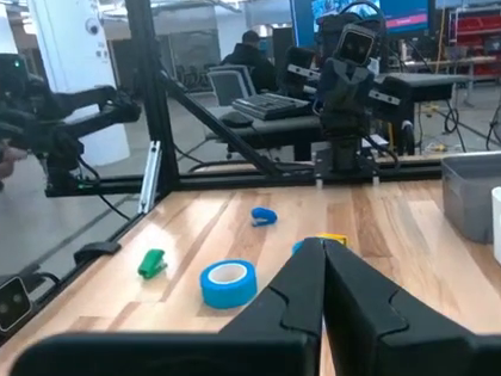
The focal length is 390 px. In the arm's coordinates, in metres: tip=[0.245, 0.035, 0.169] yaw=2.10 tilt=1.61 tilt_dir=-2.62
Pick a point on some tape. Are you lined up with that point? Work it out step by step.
Tape: at (228, 277)
Going straight down, the gripper lands: below the image
Offset right in the image ~ -0.091 m
Offset up in the image ~ 0.286 m
Image right, in the arm's axes = (cos(yaw), sin(yaw)) = (cos(2.10), sin(2.10)) = (-0.505, 0.863)
Image up, in the arm's axes = (-sin(yaw), cos(yaw)) = (-0.863, -0.505)
Move = offset right * image right + offset up * image up = -0.091 * (-0.505, 0.863) + 0.286 * (-0.863, -0.505) = (-0.201, -0.223) m
Target = tip + move = (0.245, 0.035) + (-0.201, -0.223) = (0.044, -0.188) m
Length of the move = sqrt((-0.201)**2 + (-0.223)**2) = 0.300 m
Lined up (within 0.02 m)? 0.300 >= 0.02, so no
